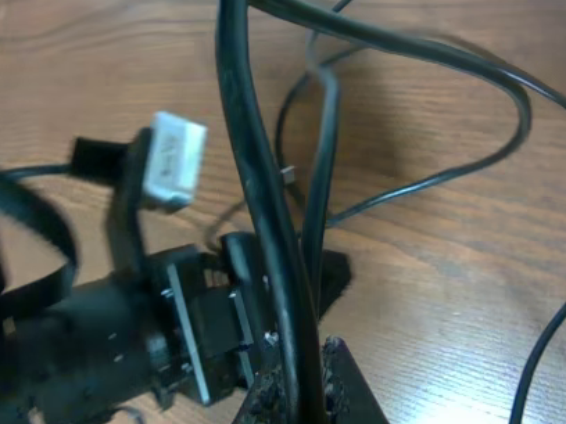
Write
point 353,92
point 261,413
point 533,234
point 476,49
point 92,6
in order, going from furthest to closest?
point 92,6 → point 353,92 → point 476,49 → point 533,234 → point 261,413

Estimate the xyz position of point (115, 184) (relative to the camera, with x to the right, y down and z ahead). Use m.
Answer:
(-0.080, -0.013, 0.219)

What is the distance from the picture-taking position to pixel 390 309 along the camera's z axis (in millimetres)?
315

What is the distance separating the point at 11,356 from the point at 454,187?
0.27 metres

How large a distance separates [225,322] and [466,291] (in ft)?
0.57

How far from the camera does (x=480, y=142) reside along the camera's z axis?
0.30 m

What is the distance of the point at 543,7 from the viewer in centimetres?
28.7

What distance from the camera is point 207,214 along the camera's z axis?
0.42 metres

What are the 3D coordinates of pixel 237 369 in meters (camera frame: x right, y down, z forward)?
(-0.019, 0.067, 0.191)

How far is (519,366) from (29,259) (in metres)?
0.54

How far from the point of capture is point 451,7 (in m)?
0.32

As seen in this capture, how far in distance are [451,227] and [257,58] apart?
0.23m

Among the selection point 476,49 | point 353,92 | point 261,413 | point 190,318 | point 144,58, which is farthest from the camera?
point 144,58

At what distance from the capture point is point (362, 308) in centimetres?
32.6

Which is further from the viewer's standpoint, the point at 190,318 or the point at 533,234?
the point at 533,234

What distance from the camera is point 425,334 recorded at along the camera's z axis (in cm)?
30.0

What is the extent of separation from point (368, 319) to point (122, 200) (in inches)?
7.69

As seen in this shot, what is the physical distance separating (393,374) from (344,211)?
0.12 m

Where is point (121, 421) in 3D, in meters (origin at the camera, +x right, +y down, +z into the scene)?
(-0.158, 0.207, 0.442)

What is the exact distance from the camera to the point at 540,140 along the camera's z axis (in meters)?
0.28

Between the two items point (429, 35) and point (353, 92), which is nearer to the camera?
point (429, 35)

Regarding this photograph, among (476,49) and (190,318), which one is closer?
(190,318)

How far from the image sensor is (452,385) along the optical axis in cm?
28.6
